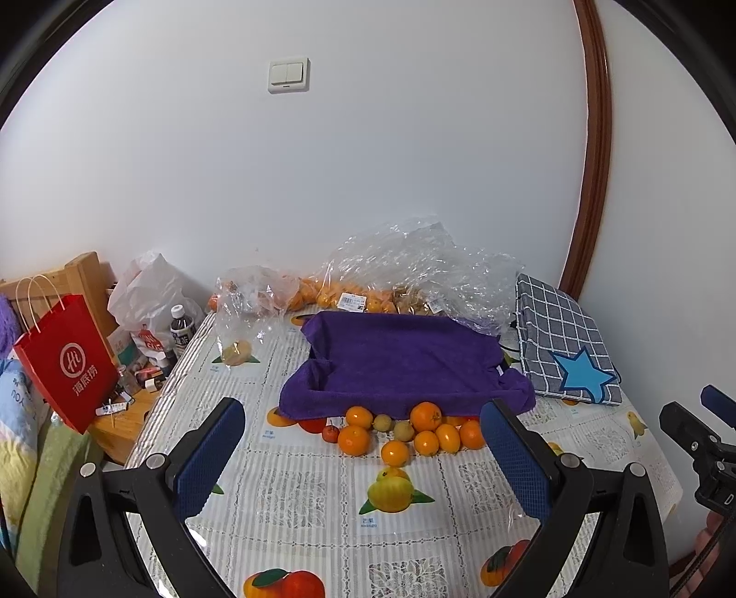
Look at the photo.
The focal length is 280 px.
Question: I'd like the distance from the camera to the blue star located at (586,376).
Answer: 41.9 cm

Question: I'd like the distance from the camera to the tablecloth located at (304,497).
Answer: 27.0 cm

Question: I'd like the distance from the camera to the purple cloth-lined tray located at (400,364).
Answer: 47.4 cm

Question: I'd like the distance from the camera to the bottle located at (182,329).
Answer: 52.1 cm

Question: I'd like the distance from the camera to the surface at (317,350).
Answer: 45.1 cm

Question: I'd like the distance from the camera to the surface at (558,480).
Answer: 5.6 cm

